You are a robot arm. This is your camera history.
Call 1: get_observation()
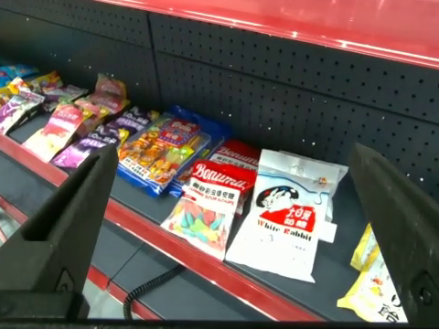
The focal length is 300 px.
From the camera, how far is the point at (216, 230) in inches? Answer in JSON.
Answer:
{"estimate_in": 20.2}
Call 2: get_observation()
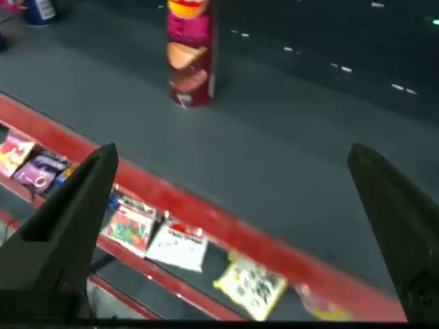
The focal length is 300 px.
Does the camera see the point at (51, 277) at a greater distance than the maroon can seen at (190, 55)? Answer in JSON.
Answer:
{"estimate": false}
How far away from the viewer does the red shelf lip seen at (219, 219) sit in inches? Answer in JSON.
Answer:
{"estimate_in": 13.5}
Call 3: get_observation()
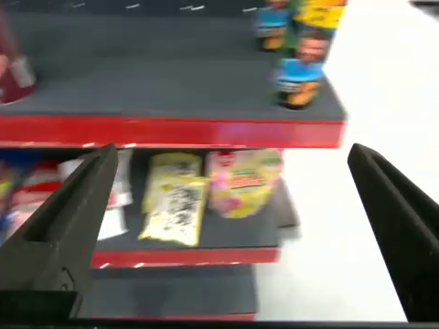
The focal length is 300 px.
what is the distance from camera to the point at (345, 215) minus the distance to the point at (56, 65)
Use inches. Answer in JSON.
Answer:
{"estimate_in": 39.3}
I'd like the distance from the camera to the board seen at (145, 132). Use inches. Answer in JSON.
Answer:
{"estimate_in": 15.2}
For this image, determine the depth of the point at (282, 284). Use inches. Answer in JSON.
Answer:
{"estimate_in": 47.6}
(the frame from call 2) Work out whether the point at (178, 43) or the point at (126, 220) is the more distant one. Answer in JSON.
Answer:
{"estimate": "point at (126, 220)"}
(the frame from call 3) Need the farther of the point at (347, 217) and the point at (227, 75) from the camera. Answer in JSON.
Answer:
{"estimate": "point at (347, 217)"}
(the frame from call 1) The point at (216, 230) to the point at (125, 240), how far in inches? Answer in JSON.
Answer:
{"estimate_in": 22.0}
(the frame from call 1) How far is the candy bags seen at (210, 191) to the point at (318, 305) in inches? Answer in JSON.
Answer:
{"estimate_in": 9.8}
